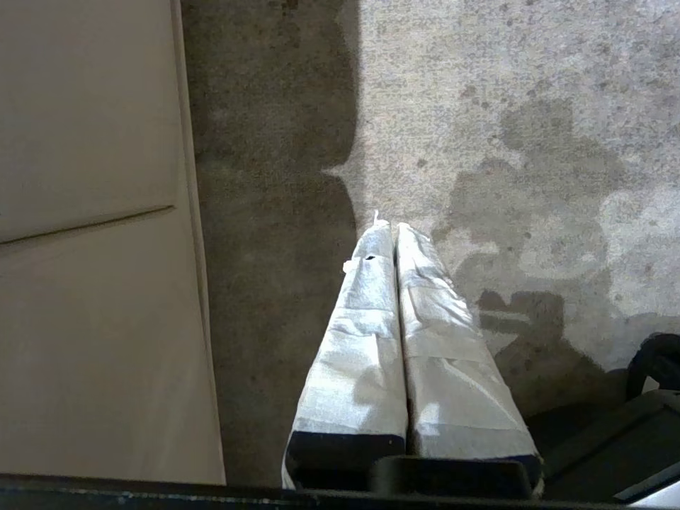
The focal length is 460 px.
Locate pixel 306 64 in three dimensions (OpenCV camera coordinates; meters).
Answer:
(-0.035, -0.195, 0.474)

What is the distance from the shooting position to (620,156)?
470 mm

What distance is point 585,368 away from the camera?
516 mm

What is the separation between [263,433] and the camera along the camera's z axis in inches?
21.93

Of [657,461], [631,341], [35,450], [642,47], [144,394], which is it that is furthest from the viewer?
[631,341]

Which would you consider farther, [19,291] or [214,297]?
[214,297]

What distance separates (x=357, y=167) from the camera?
1.611ft

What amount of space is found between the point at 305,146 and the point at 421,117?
0.411 feet

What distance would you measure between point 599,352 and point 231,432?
0.44 metres

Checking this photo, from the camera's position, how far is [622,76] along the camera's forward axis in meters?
0.46

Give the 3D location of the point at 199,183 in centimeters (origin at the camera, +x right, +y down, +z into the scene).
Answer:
(-15.3, -7.8, 50.2)

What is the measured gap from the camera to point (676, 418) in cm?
30.3

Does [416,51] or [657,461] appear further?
[416,51]

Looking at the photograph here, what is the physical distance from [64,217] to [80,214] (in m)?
0.01

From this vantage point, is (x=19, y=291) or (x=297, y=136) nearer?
(x=19, y=291)

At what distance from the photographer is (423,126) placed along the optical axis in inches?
18.85

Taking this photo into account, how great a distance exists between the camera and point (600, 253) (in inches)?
19.32

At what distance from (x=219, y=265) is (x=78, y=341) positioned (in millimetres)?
320

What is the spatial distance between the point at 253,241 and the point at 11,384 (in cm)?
35.6

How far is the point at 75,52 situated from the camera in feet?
0.67

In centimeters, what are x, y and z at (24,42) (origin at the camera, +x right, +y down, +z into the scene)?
(-11.6, -7.8, 17.2)

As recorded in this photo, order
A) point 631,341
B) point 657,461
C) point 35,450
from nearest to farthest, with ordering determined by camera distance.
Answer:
1. point 35,450
2. point 657,461
3. point 631,341

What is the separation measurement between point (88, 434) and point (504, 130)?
1.455 ft
